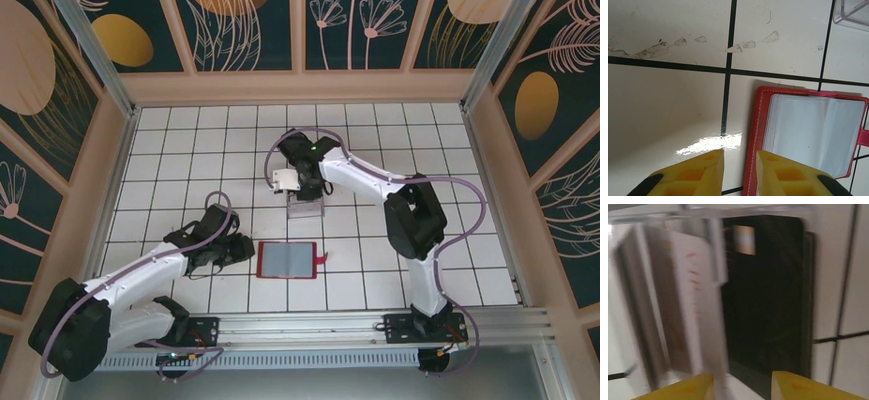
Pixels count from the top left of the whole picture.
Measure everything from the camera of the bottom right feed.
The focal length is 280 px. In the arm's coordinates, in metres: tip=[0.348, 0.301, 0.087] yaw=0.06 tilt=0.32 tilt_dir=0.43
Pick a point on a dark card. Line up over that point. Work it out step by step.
Dark card: at (765, 301)
Going straight down, the gripper lands at: (726, 352)
Gap right in the image ≈ 0.017 m
Gap up in the image ≈ 0.019 m
Image right, in the arm's axes = (cos(yaw), sin(yaw)) = (cos(0.06), sin(0.06)) = (0.998, 0.060)
Image up, in the arm's axes = (-sin(yaw), cos(yaw)) = (-0.060, 0.998)
Move = gap right × image right + gap up × image up = 0.017 × (0.998, 0.060) + 0.019 × (-0.060, 0.998) = (0.016, 0.020) m
Goal = tip + move = (0.348, 0.301) + (0.016, 0.020) = (0.364, 0.321) m
Distance to move = √(0.016² + 0.020²) = 0.026 m
Already lined up (within 0.02 m)? 0.026 ≥ 0.02, so no
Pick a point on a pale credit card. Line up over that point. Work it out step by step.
Pale credit card: at (697, 308)
Going straight down, the gripper lands at: (726, 352)
Gap right in the image ≈ -0.009 m
Gap up in the image ≈ 0.019 m
Image right, in the arm's axes = (cos(yaw), sin(yaw)) = (cos(0.06), sin(0.06)) = (0.998, 0.060)
Image up, in the arm's axes = (-sin(yaw), cos(yaw)) = (-0.060, 0.998)
Move = gap right × image right + gap up × image up = -0.009 × (0.998, 0.060) + 0.019 × (-0.060, 0.998) = (-0.010, 0.018) m
Goal = tip + move = (0.348, 0.301) + (-0.010, 0.018) = (0.338, 0.319) m
Distance to move = √((-0.010)² + 0.018²) = 0.021 m
Already lined up (within 0.02 m)? 0.021 ≥ 0.02, so no
